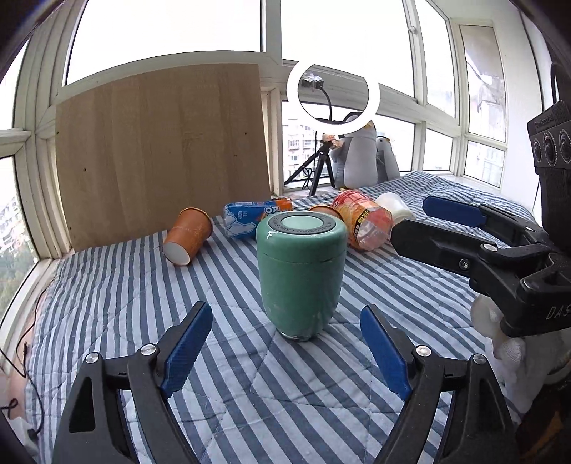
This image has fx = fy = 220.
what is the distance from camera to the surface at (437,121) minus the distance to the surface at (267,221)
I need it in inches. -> 30.0 inches
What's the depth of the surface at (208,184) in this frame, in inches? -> 19.2 inches
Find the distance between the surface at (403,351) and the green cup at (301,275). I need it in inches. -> 3.9 inches
